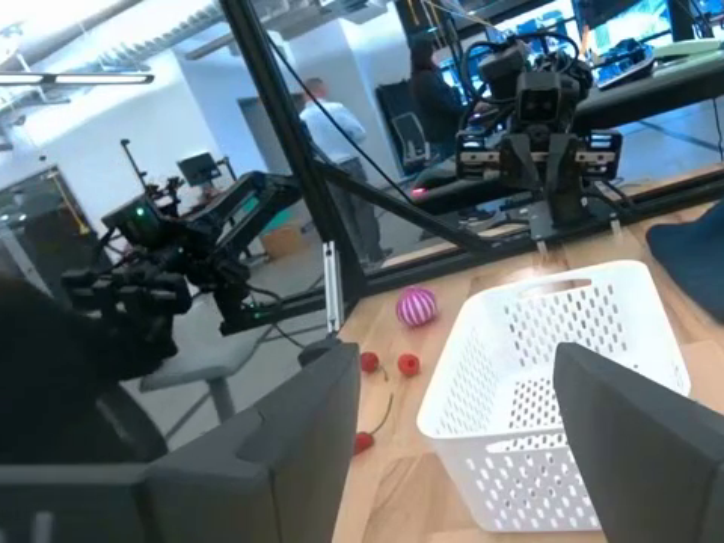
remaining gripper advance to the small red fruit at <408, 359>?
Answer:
Around 36.0 centimeters.
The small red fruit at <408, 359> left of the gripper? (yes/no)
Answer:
Yes.
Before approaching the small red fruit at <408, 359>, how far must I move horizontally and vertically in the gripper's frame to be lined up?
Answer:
Left: 2.2 centimeters, down: 21.2 centimeters.
